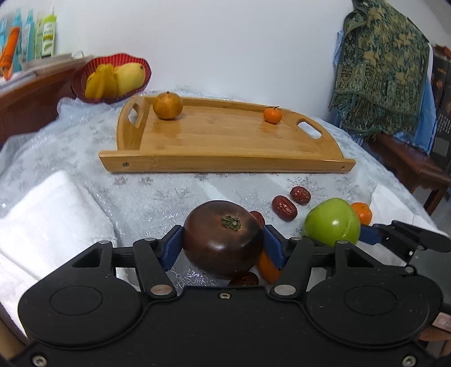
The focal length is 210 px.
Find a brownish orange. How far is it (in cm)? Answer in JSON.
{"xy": [167, 106], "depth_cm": 32.4}
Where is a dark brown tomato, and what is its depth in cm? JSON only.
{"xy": [222, 237], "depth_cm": 12.9}
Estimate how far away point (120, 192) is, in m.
0.203
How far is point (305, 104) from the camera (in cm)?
77.8
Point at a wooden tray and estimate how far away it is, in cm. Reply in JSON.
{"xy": [225, 138], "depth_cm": 32.0}
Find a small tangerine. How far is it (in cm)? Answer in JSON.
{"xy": [272, 115], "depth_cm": 41.3}
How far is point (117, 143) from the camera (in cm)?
22.4
